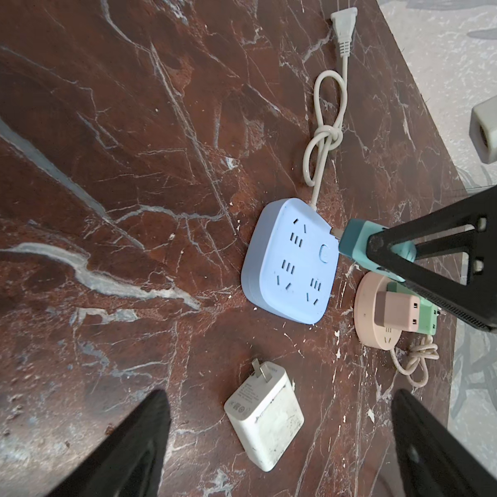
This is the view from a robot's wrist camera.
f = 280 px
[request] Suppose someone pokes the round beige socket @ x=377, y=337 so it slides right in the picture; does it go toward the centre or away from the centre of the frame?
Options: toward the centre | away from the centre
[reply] away from the centre
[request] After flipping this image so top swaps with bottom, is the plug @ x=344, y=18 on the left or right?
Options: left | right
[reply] right
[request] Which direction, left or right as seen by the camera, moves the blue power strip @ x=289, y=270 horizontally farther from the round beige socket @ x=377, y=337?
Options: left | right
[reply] left
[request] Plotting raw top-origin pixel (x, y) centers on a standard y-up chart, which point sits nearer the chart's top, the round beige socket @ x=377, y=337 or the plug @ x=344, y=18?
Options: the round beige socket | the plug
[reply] the round beige socket
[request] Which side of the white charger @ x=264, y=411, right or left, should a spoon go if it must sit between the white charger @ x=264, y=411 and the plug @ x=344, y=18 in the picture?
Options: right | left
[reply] right
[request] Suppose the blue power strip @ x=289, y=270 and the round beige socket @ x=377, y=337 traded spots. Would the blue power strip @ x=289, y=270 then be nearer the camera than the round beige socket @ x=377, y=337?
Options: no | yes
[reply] no
